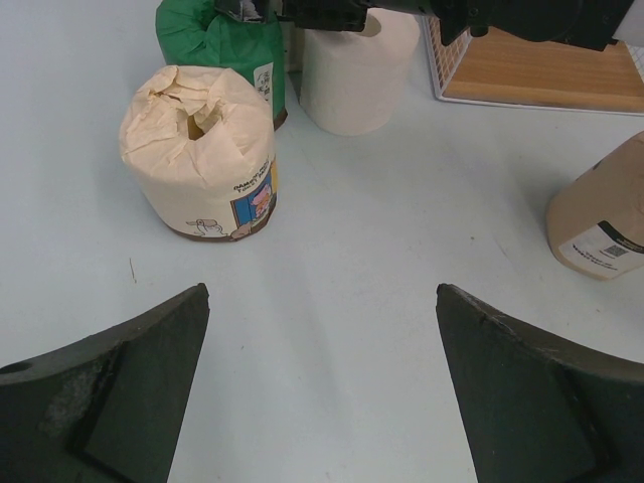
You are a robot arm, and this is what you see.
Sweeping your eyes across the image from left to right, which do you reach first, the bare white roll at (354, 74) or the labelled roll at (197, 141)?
the labelled roll

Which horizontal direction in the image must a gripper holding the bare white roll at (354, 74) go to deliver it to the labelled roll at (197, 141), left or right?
left

